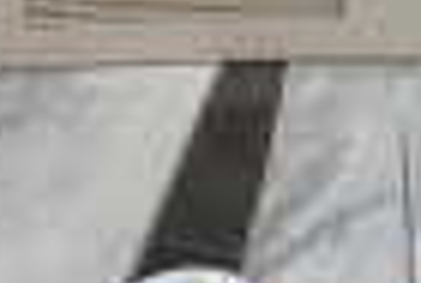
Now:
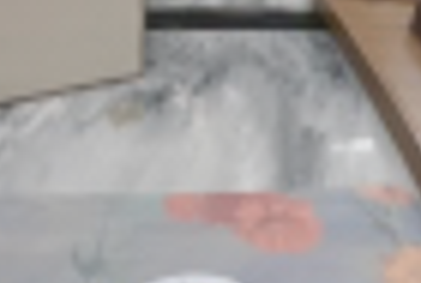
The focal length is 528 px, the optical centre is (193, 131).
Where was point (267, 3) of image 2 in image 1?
out of view
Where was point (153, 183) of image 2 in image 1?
out of view
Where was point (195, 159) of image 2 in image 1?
out of view
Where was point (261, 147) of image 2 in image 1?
out of view
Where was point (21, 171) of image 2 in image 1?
out of view
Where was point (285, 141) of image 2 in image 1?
out of view
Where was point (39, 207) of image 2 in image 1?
out of view
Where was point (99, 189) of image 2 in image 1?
out of view
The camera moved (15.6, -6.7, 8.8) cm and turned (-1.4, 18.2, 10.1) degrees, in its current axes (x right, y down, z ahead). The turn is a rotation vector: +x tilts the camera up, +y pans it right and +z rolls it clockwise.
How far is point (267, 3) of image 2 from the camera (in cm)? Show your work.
Same point in image 1: out of view, so can't triangulate
Depth ≈ 51.1 cm
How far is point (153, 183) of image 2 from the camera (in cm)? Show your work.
Same point in image 1: out of view, so can't triangulate
Depth ≈ 29.3 cm
